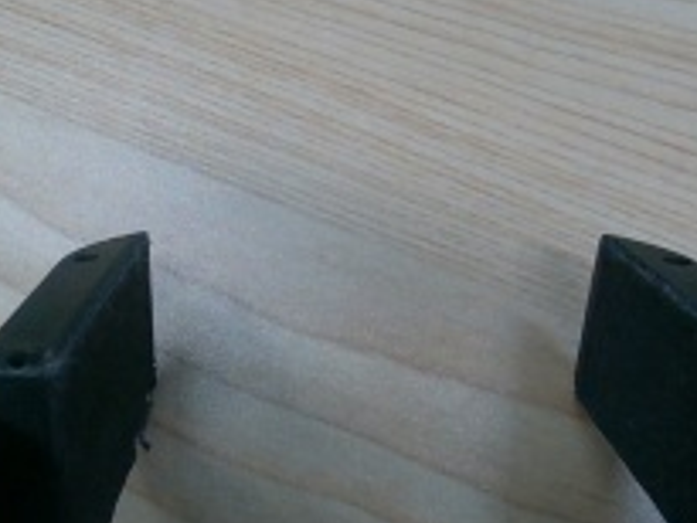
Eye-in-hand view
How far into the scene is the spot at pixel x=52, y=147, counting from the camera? 12.4 cm
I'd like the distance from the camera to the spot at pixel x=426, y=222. 12.1 cm
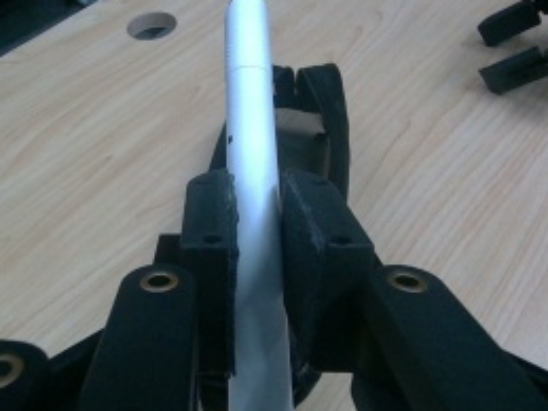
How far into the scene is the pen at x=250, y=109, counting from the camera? 11.9 cm
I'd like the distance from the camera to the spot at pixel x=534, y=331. 26.3 cm
